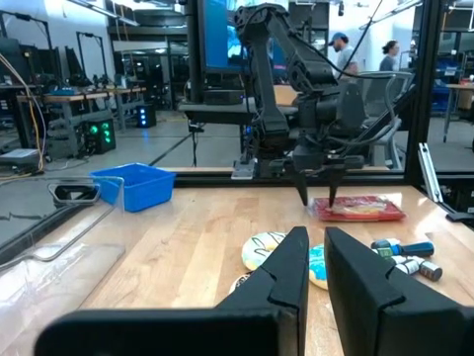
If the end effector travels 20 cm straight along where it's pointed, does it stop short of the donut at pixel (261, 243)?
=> Yes.
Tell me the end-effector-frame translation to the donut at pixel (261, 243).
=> Left 0.046 m; down 0.186 m; forward 0.305 m.
